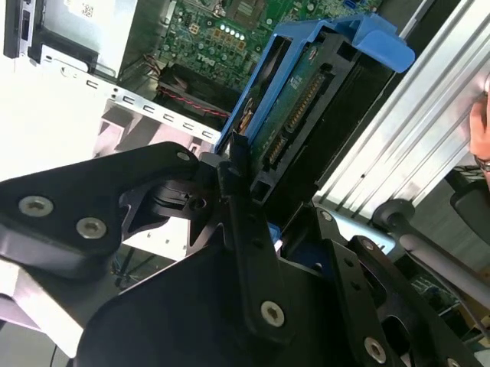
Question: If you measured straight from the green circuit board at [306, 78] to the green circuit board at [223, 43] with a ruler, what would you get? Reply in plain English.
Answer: The vector from the green circuit board at [306, 78] to the green circuit board at [223, 43] has a length of 35.0 centimeters.

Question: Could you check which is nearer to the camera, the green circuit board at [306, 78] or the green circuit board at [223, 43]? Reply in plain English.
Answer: Of the two, the green circuit board at [306, 78] and the green circuit board at [223, 43], the one nearest the camera is the green circuit board at [306, 78].

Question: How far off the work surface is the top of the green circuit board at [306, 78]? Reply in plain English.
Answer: The top of the green circuit board at [306, 78] is 37.6 centimeters above the work surface.

